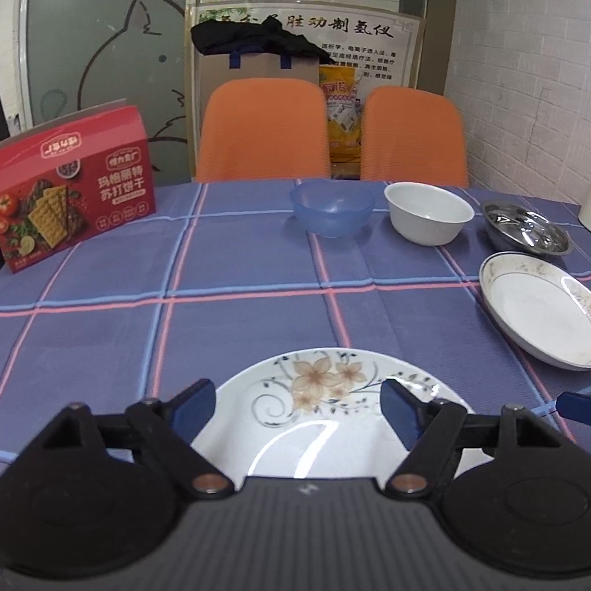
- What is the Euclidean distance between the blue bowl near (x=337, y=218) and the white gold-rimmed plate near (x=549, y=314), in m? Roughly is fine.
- 0.26 meters.
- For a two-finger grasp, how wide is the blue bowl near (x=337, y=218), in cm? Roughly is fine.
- 9 centimeters.
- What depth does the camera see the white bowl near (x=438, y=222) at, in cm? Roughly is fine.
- 35 centimeters.
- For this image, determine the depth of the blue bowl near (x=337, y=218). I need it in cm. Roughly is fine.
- 36 centimeters.
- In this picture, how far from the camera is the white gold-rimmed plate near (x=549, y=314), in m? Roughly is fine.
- 0.30 meters.
